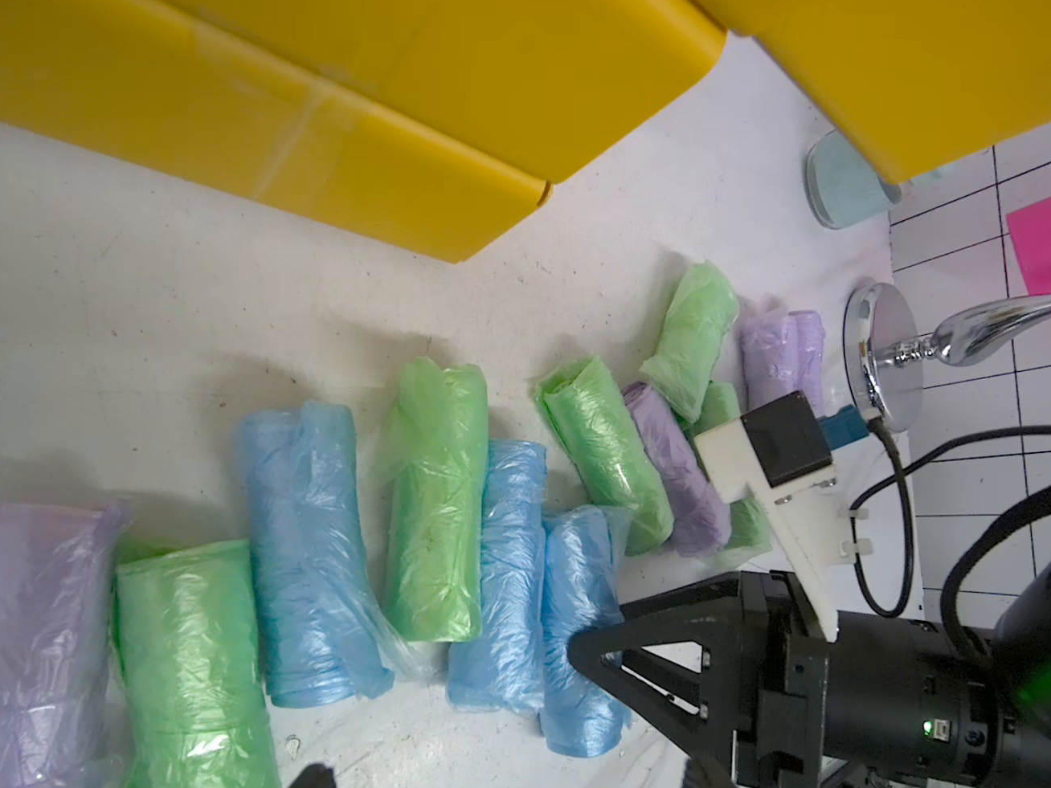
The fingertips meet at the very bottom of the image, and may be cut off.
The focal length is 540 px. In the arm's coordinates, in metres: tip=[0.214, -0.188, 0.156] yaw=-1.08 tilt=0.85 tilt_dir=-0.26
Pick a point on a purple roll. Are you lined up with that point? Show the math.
Purple roll: pixel (10, 706)
Where the gripper would land if lowered straight down: (293, 665)
Gap right in the picture ≈ -0.071 m
Gap up in the picture ≈ -0.001 m
Picture right, in the arm's axes = (cos(yaw), sin(yaw)) = (cos(-1.08), sin(-1.08)) = (0.471, -0.882)
Picture up, in the arm's axes = (-sin(yaw), cos(yaw)) = (0.882, 0.471)
Move = gap right × picture right + gap up × picture up = -0.071 × (0.471, -0.882) + (-0.001) × (0.882, 0.471) = (-0.034, 0.062) m
Goal = tip + move = (0.214, -0.188) + (-0.034, 0.062) = (0.180, -0.126) m
Length of the move = √((-0.034)² + 0.062²) = 0.071 m
Lined up (within 0.02 m)? 0.071 ≥ 0.02, so no
